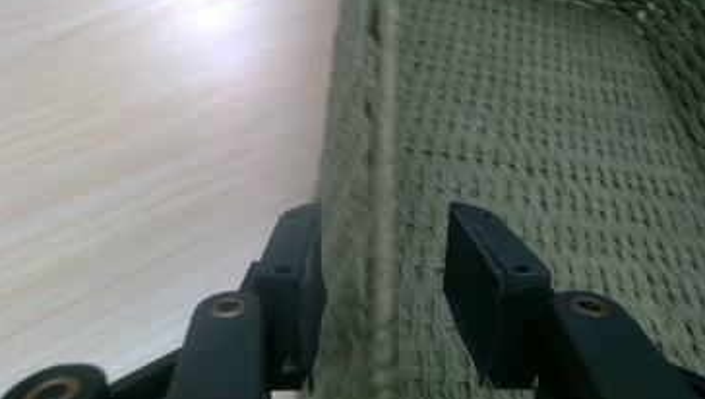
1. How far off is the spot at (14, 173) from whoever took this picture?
202 millimetres
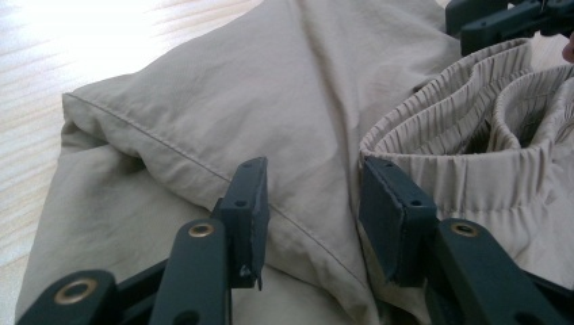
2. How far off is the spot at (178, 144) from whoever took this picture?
103 millimetres
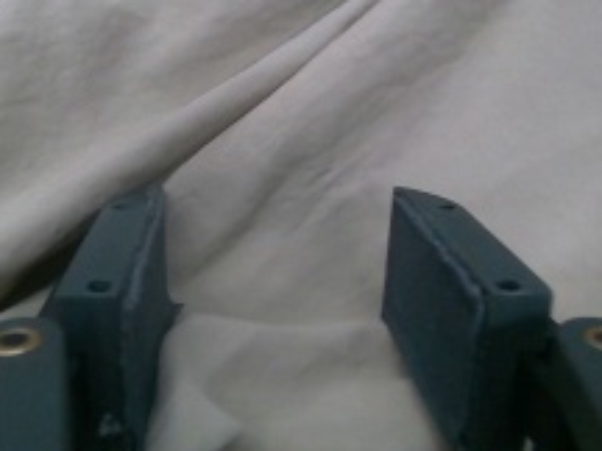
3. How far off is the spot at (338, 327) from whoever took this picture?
110 millimetres
